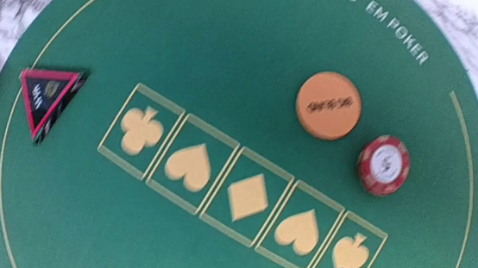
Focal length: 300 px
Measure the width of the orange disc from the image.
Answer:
0.049 m
